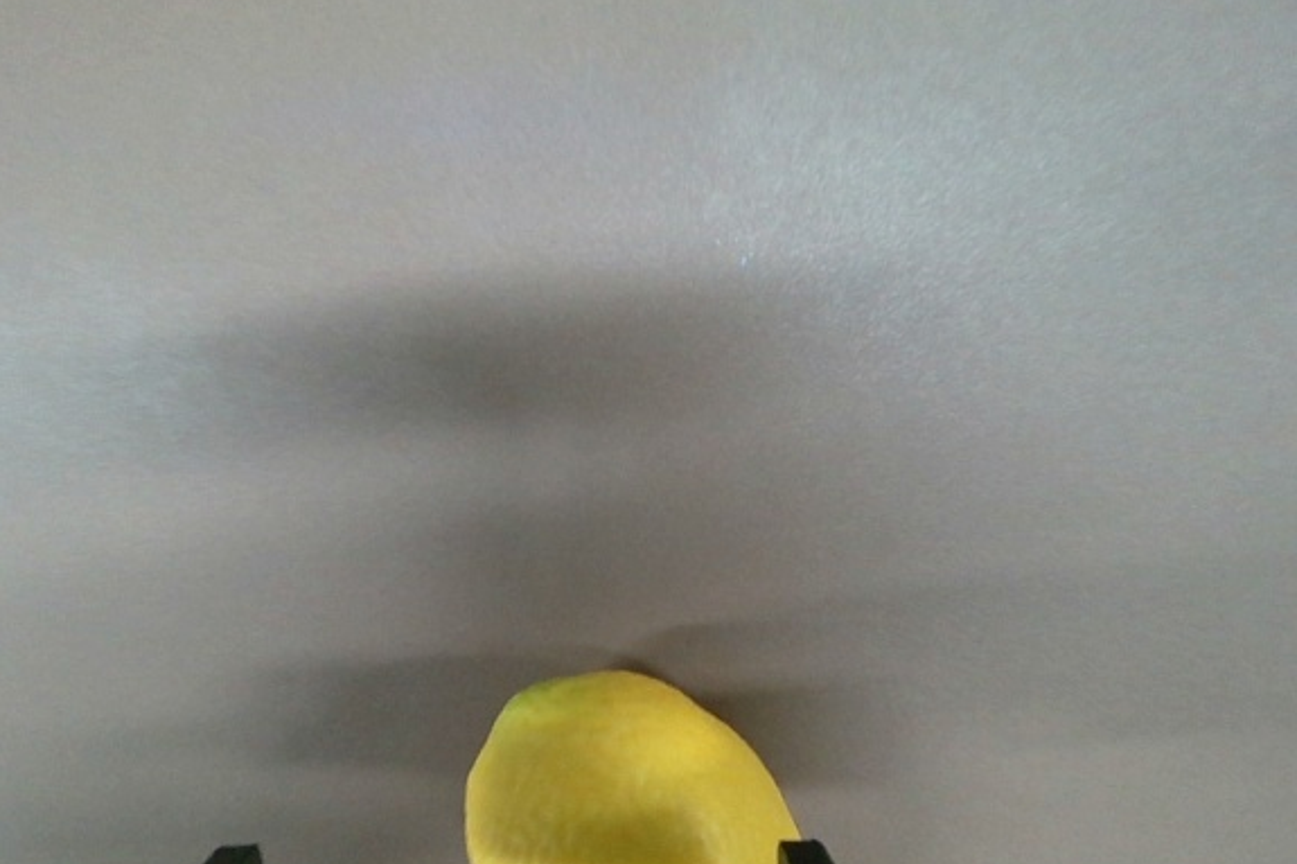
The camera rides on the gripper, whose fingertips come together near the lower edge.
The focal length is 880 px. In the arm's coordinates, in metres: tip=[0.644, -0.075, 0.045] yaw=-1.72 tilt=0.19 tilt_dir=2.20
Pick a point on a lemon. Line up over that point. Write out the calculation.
Lemon: pixel (628, 824)
Going straight down, the gripper lands at: (532, 824)
Gap right in the picture: about 0.019 m
Gap up in the picture: about 0.002 m
Picture right, in the arm's axes = (cos(yaw), sin(yaw)) = (cos(-1.72), sin(-1.72)) = (-0.149, -0.989)
Picture up, in the arm's axes = (-sin(yaw), cos(yaw)) = (0.989, -0.149)
Move = gap right * picture right + gap up * picture up = 0.019 * (-0.149, -0.989) + 0.002 * (0.989, -0.149) = (-0.001, -0.019) m
Target = tip + move = (0.644, -0.075) + (-0.001, -0.019) = (0.643, -0.094) m
Distance to move = sqrt((-0.001)^2 + (-0.019)^2) = 0.019 m
Lined up already (within 0.02 m)? 0.019 < 0.02, so yes
